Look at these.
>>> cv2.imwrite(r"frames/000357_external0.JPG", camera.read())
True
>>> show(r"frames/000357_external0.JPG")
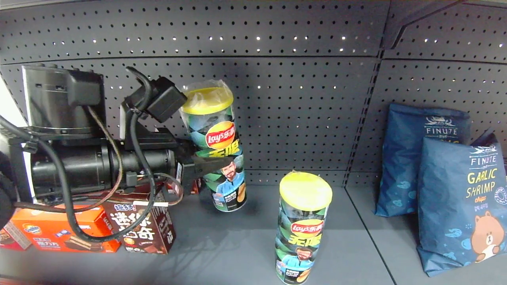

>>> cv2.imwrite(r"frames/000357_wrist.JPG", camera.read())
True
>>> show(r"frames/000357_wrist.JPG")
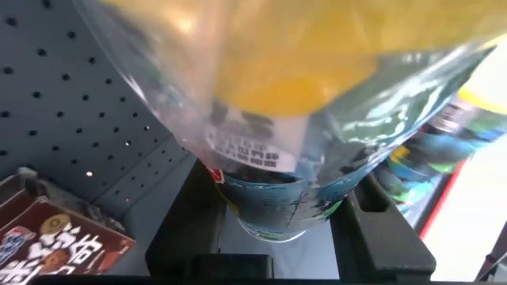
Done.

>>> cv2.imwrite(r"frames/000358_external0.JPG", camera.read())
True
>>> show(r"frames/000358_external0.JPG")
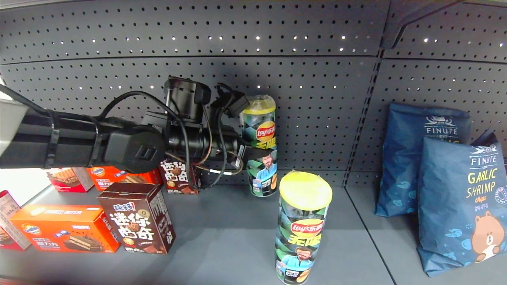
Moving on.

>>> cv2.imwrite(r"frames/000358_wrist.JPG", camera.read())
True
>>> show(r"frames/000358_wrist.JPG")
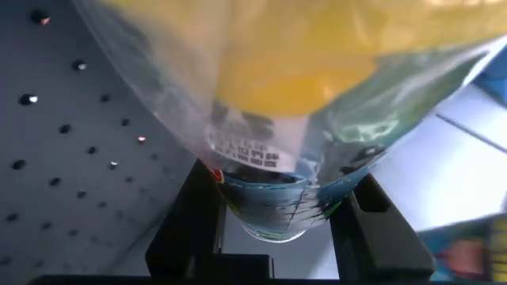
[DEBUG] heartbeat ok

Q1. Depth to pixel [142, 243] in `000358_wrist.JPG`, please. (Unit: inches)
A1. 9.8 inches

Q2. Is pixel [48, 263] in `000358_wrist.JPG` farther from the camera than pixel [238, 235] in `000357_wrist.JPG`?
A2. no

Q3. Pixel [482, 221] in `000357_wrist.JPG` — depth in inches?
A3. 15.3 inches

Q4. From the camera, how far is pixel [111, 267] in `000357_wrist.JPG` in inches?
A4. 11.3 inches

